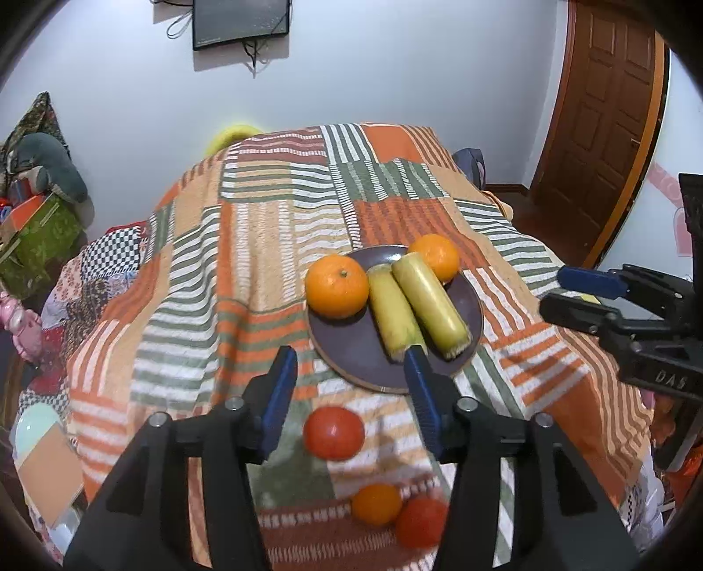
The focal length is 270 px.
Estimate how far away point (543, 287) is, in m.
0.326
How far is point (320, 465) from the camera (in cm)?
18.6
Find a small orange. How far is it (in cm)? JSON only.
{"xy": [377, 504], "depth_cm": 14.2}
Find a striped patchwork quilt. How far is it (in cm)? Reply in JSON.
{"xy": [246, 246], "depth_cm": 34.5}
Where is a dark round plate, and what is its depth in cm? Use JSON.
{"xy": [352, 356], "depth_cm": 25.3}
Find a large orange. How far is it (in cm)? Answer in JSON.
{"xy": [337, 286], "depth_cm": 25.9}
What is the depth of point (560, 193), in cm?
153.0
